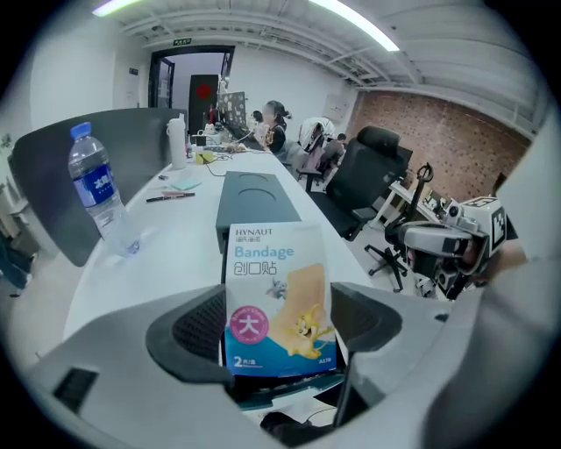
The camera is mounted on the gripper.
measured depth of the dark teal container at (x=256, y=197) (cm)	27
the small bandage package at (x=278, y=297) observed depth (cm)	8
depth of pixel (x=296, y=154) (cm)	127
